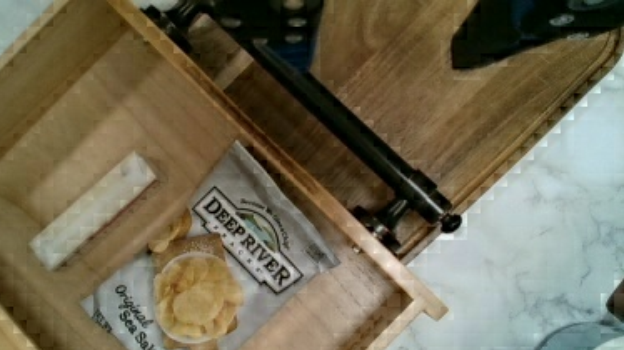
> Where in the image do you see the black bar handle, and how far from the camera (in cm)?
(337, 125), 38.3 centimetres
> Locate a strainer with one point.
I can't see the strainer here.
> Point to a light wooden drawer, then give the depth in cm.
(85, 107), 45.7 centimetres
